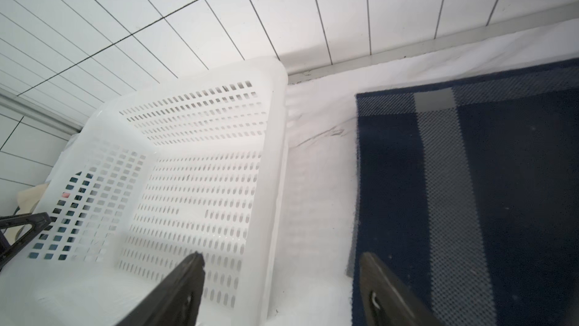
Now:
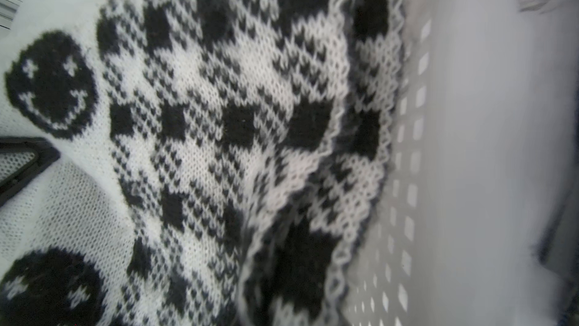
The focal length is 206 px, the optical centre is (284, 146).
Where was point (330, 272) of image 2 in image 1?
moved
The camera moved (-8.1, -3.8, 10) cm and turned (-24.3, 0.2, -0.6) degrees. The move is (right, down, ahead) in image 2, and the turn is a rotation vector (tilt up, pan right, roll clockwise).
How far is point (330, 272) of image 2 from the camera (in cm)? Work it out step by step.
Same point in image 1: it moved, so can't triangulate
Estimated depth ≈ 7.2 cm
